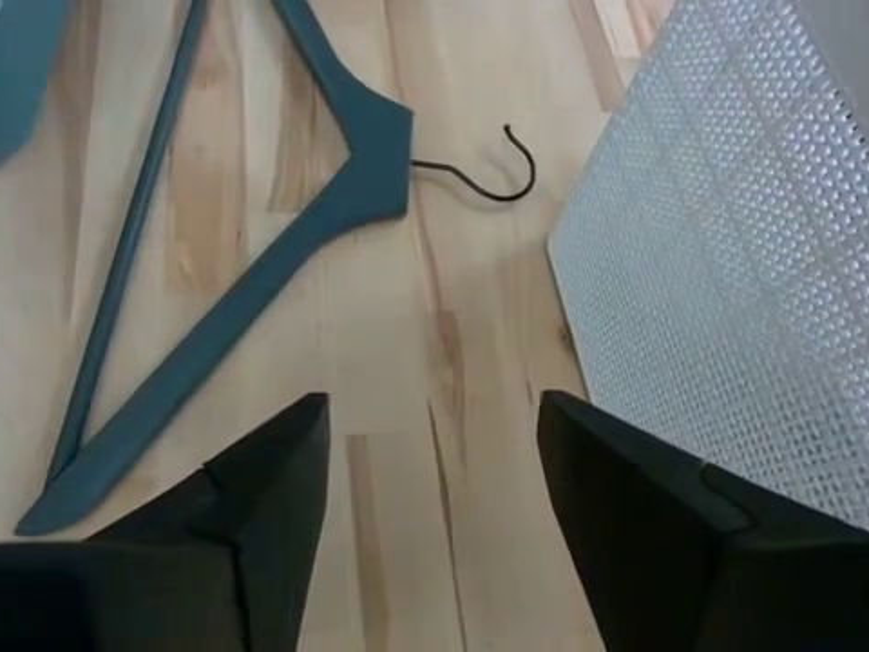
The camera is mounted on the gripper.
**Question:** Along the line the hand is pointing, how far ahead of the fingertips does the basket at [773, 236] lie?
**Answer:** About 86mm along the axis.

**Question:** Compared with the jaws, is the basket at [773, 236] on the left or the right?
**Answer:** My answer: right.

